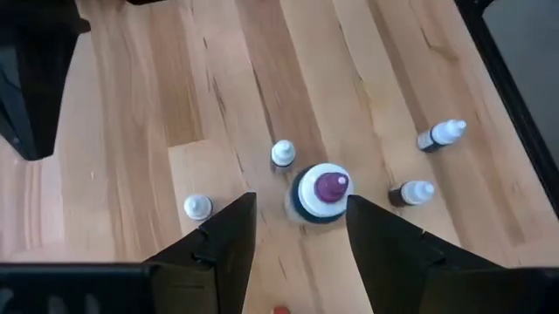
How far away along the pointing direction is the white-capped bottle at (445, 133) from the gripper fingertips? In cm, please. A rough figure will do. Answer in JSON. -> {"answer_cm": 12}
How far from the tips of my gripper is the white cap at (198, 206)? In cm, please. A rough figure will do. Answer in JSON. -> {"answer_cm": 10}
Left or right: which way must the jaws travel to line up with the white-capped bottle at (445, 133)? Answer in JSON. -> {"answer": "right"}
